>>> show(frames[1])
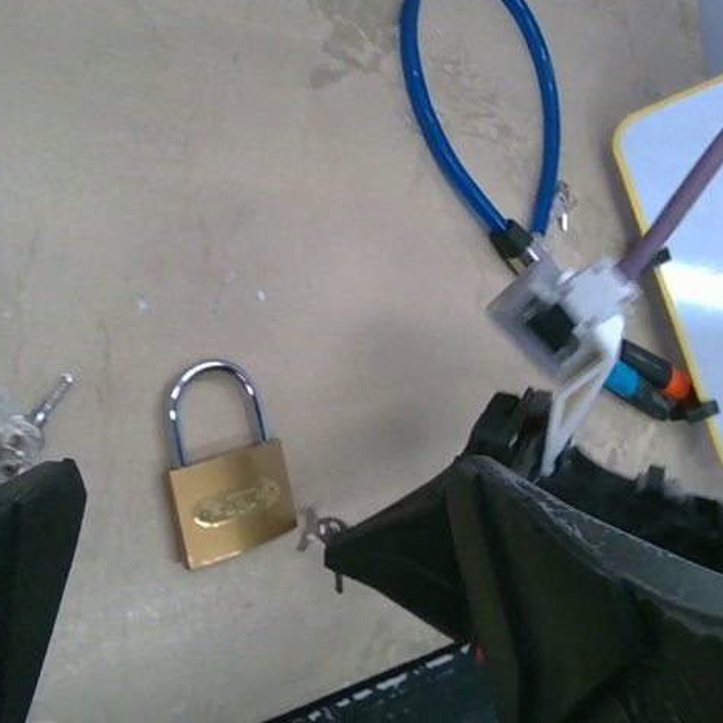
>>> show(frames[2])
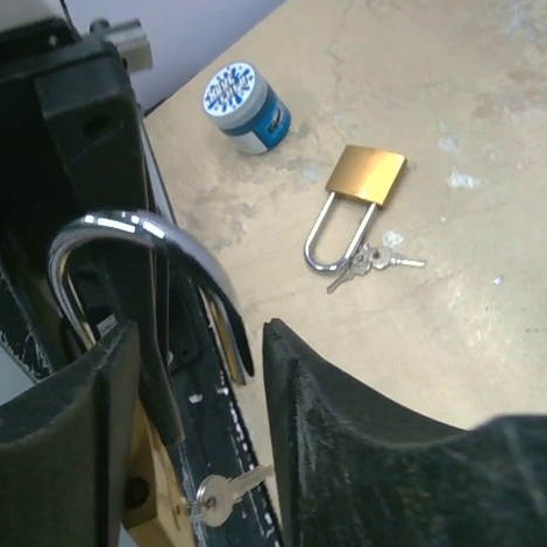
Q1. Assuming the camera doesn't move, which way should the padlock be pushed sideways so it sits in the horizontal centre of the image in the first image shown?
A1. right

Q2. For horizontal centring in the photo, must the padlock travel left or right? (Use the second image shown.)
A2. left

